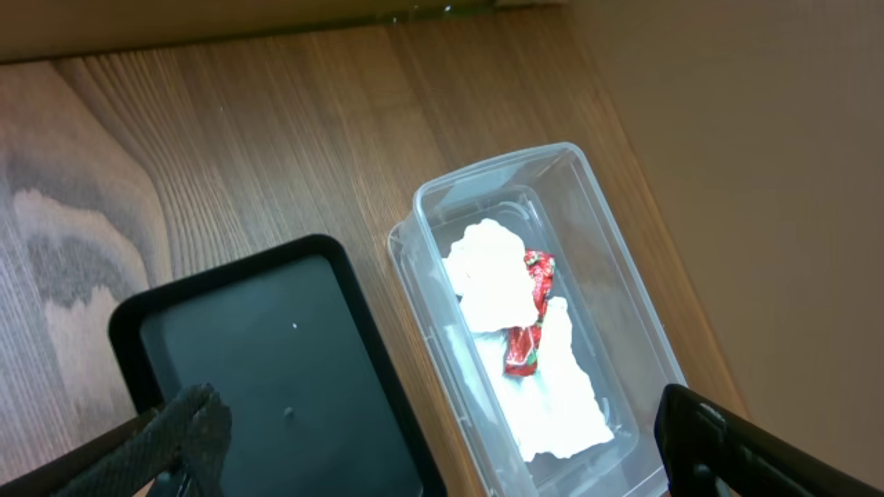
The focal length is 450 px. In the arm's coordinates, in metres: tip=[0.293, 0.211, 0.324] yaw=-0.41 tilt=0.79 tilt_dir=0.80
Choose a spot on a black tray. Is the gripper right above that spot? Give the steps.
Black tray: pixel (258, 329)
Spot straight below the gripper: (314, 379)
Gap right in the picture ≈ -0.051 m
Gap up in the picture ≈ 0.042 m
Picture right, in the arm's axes = (cos(yaw), sin(yaw)) = (cos(-0.41), sin(-0.41)) = (0.917, -0.399)
Picture up, in the arm's axes = (-sin(yaw), cos(yaw)) = (0.399, 0.917)
Move = gap right × picture right + gap up × picture up = -0.051 × (0.917, -0.399) + 0.042 × (0.399, 0.917) = (-0.030, 0.059) m
Target = tip + move = (0.293, 0.211) + (-0.030, 0.059) = (0.263, 0.270) m
Length of the move = √((-0.030)² + 0.059²) = 0.066 m
Lined up (within 0.02 m)? 0.066 ≥ 0.02, so no
